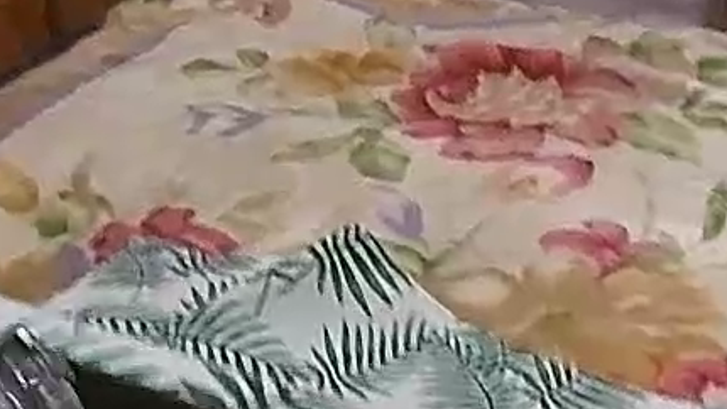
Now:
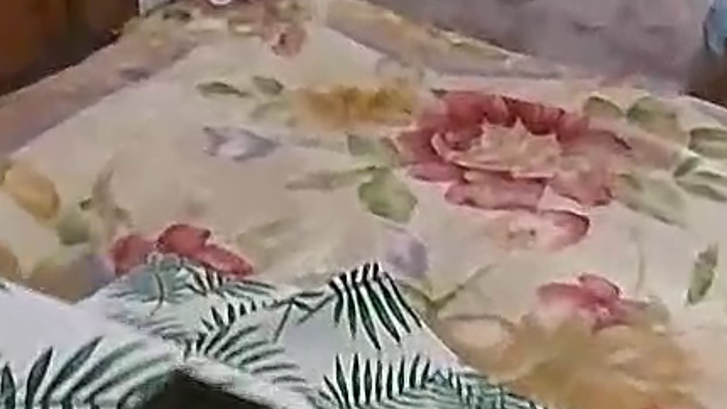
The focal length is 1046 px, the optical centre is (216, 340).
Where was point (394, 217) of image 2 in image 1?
[387, 178]
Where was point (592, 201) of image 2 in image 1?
[596, 143]
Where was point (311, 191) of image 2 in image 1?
[299, 161]
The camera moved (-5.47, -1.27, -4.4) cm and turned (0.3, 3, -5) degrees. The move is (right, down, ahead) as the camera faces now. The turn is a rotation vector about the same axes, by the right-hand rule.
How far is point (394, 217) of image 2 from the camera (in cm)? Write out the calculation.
Match in image 1: (387, 178)
Lens distortion: small
Without the rotation = (387, 178) rotated by (-0.3, -3, 5) degrees = (344, 198)
Disparity in x = 344 - 394 = -50 px
Pixels from centre = 344 - 216 = 128 px
Depth = (focal length * move right - pixels from centre * move ahead) / disparity = (1046 * (-5.47) - 128 * (-4.4)) / (-50) = (-5721.62 - (-563.2)) / (-50) = -5158.42 / (-50) = 103.2 cm
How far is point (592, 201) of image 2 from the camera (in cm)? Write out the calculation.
Match in image 1: (596, 143)
Lens distortion: too large to triangulate
Depth by eye ≈ 106.3 cm
